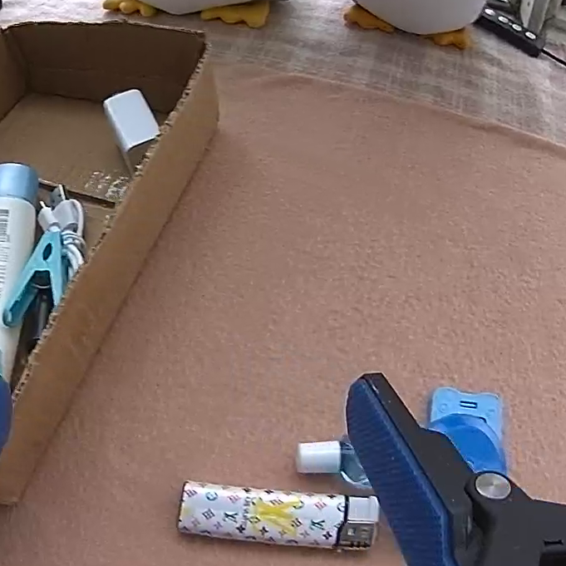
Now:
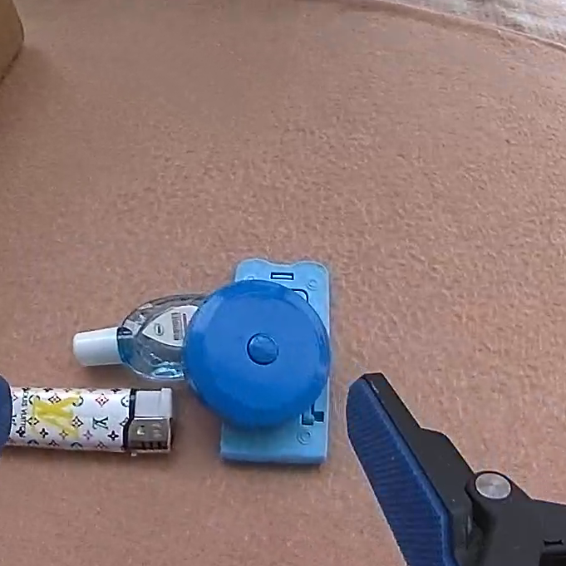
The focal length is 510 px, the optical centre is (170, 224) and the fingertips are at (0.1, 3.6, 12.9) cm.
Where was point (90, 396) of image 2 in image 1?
[309, 500]
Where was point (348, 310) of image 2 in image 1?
[512, 436]
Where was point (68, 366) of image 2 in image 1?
[282, 470]
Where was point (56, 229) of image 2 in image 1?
[268, 336]
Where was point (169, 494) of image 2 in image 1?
out of view
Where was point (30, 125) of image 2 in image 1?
[232, 221]
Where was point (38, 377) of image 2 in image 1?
[253, 478]
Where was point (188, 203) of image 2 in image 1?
[391, 328]
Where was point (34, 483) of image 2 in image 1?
out of view
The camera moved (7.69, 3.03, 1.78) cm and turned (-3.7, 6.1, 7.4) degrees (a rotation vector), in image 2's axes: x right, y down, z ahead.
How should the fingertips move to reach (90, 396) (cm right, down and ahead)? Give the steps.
Match in image 1: (309, 500)
Lens distortion: too large to triangulate
Depth ≈ 16.9 cm
Right of the camera ≈ -2.8 cm
Down from the camera ≈ 6.0 cm
From the fingertips = (right, down, depth) − fingertips = (-2.8, 6.0, 16.9) − (0.1, 3.6, 12.9) = (-2.9, 2.4, 4.0) cm
Between the fingers? no
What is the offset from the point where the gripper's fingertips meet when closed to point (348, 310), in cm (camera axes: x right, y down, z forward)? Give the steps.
Match in image 1: (512, 436)
Lens distortion: too large to triangulate
Depth ≈ 17.6 cm
Right of the camera ≈ 6.5 cm
Down from the camera ≈ 3.1 cm
From the fingertips = (right, down, depth) − fingertips = (6.5, 3.1, 17.6) − (0.1, 3.6, 12.9) = (6.4, -0.5, 4.7) cm
Between the fingers? no
